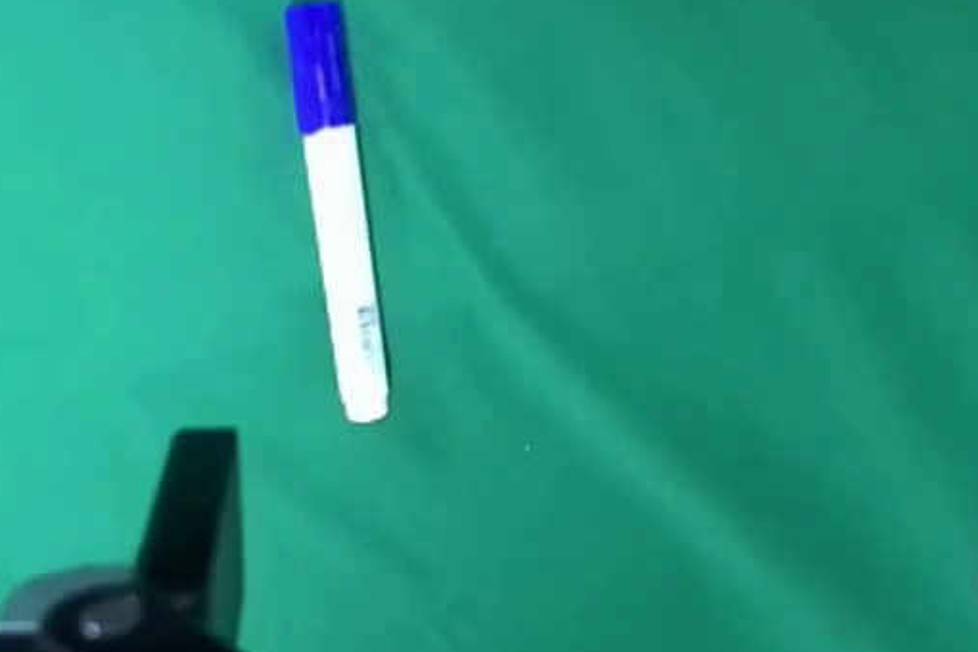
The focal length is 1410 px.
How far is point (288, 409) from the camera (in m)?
0.464
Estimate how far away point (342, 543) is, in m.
0.480
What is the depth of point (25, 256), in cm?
44.7
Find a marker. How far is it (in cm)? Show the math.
Location: (317, 22)
Endpoints: (311, 3), (363, 423)
Size in the image = √((363 − 311)² + (423 − 3)²) = 423 px
Real size ≈ 13.4 cm
Depth = focal length × real size ÷ size in the image = 1410 × 13.4 ÷ 423 = 44.7 cm
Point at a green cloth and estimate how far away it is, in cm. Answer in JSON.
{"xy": [946, 114], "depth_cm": 43.3}
